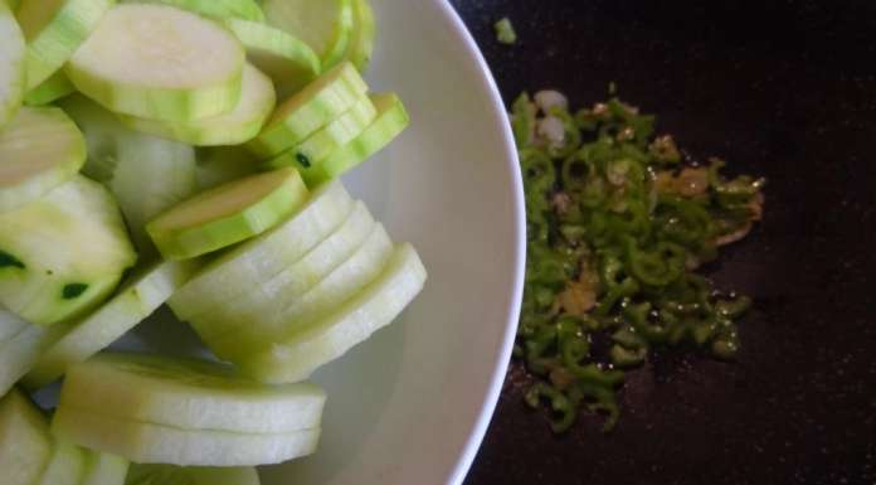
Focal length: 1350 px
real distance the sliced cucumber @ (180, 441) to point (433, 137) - 100mm
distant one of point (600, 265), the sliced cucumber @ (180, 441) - point (600, 265)
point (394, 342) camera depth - 317mm
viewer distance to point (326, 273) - 289mm
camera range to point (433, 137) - 329mm
